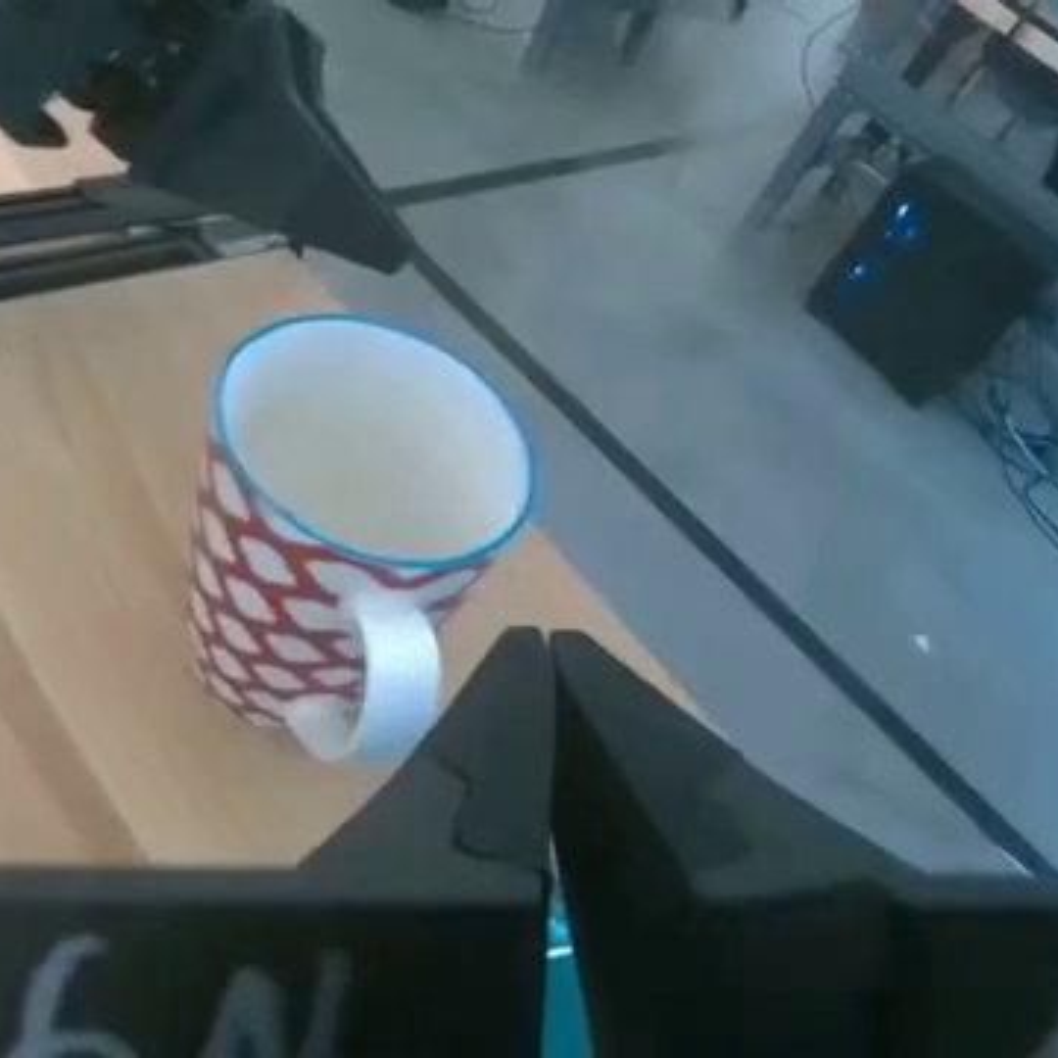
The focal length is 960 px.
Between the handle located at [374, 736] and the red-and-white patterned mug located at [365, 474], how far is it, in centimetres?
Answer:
~7.2 centimetres
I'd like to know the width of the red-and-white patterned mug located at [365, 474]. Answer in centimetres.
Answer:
~6.8 centimetres
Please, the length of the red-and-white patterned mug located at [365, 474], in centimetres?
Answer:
~12.0 centimetres
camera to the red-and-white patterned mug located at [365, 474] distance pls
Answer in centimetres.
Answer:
~25.5 centimetres
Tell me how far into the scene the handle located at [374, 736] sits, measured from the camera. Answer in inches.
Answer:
~8.5 inches
